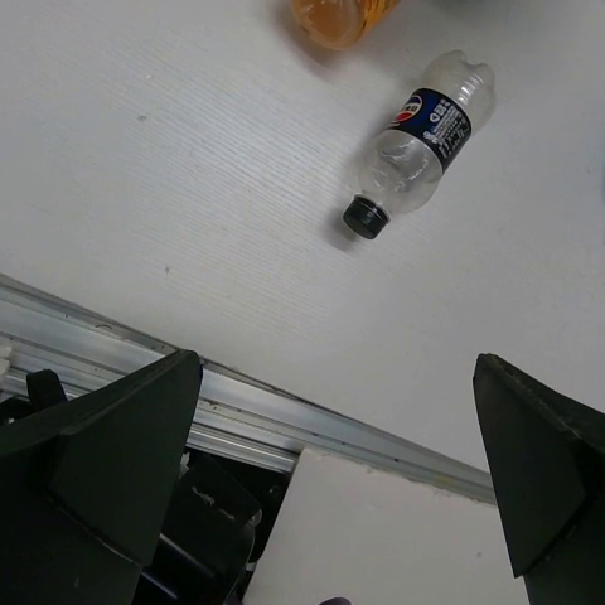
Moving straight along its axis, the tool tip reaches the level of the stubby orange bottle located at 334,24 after 0.281 metres.
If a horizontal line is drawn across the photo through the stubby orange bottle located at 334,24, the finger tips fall below it.
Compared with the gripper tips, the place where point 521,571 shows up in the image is lower.
